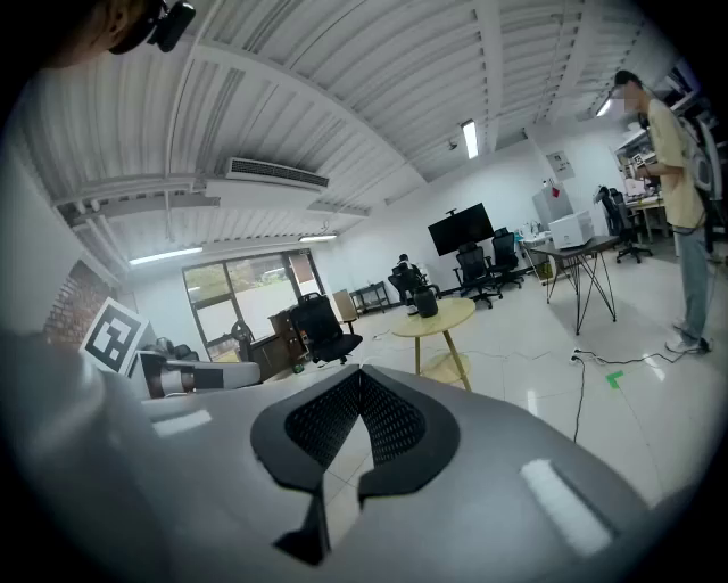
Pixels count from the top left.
(1) How far from the camera would you say point <218, 351> is?
A) 1.82 metres
B) 1.17 metres
C) 2.83 metres
Solution: C)
(2) What is the distance between the camera and point <441, 308>?
A) 2.41 metres
B) 5.07 metres
C) 0.54 metres
D) 1.14 metres
Solution: D)
(3) So is point <397, 312> further from the camera than 8 metres, would you say?
A) No
B) Yes
Solution: A)
(4) Are the camera and point <383, 195> separated by more than 3 metres?
A) Yes
B) No
Solution: A)
(5) How far is point <481, 262> from me, looking through this camera?
A) 0.91 metres
B) 1.31 metres
C) 2.71 metres
D) 1.89 metres
Solution: C)
(6) Estimate depth: point <267, 315>.
A) 3.87 metres
B) 0.94 metres
C) 1.50 metres
D) 2.41 metres
Solution: A)
(7) Kindly provide the distance between point <354, 139> and point <397, 312>.
A) 3.65 metres
B) 7.18 metres
C) 1.86 metres
Solution: A)
